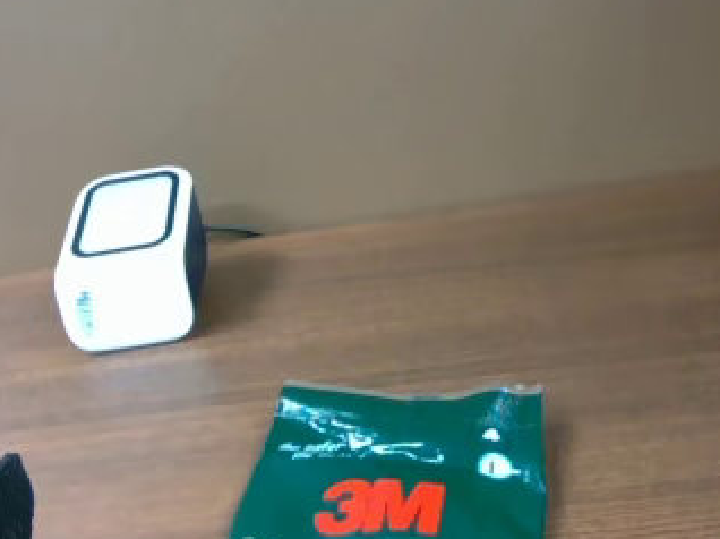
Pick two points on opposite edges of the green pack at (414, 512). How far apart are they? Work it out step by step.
True size ≈ 13.5 cm
Endpoints: (238, 512), (544, 512)
Size in pixels = 544 − 238 = 306 px
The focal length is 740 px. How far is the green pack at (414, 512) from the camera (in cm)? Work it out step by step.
Depth = focal length × true size ÷ size in pixels = 740 × 13.5 ÷ 306 = 32.6 cm
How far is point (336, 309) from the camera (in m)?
0.512
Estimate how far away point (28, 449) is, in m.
0.420
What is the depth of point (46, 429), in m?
0.436
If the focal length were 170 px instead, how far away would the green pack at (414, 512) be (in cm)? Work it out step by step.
Depth = focal length × true size ÷ size in pixels = 170 × 13.5 ÷ 306 = 7.5 cm
